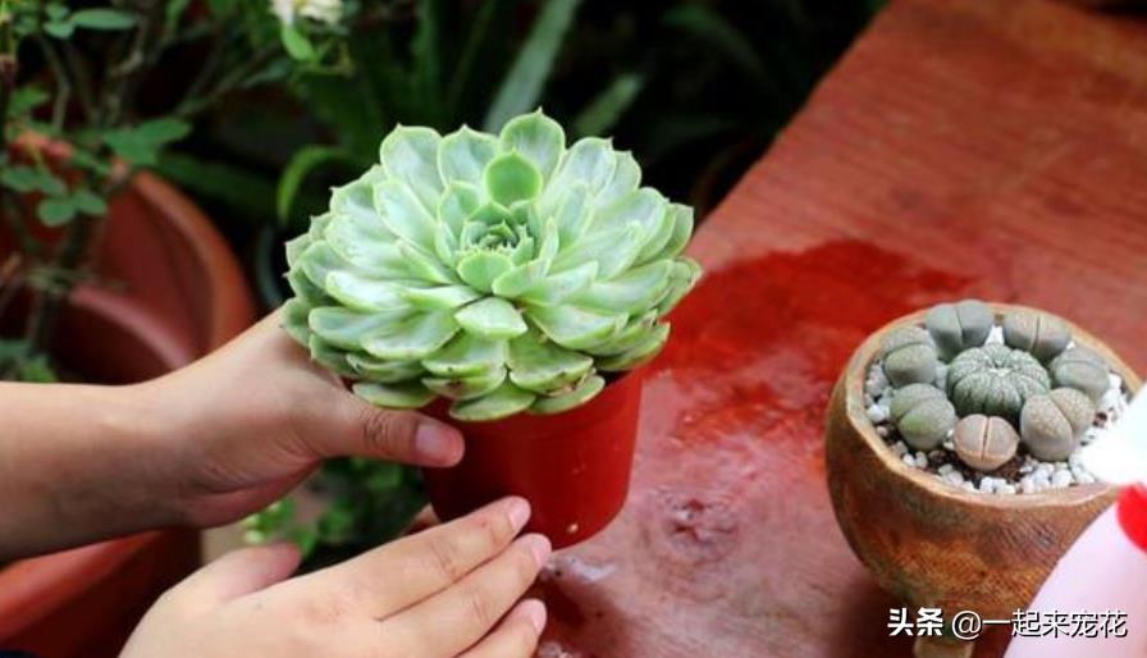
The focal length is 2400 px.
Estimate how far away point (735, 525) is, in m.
0.88
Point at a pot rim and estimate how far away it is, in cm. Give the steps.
Pixel: (933, 481)
Endpoints: (846, 405), (1113, 487)
Size in the image = √((1113 − 846)² + (487 − 405)²) = 279 px
Physical size ≈ 8.9 cm
Distance from the camera = focal length × physical size / size in the image = 2400 × 8.9 / 279 = 76.6 cm
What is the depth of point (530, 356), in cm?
74.9
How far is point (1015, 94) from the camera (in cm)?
107.5
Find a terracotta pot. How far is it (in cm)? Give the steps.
Pixel: (548, 464)
Endpoints: (428, 492), (633, 443)
Size in the image = √((633 − 428)² + (492 − 443)²) = 211 px
Physical size ≈ 7.1 cm
Distance from the camera = focal length × physical size / size in the image = 2400 × 7.1 / 211 = 80.8 cm
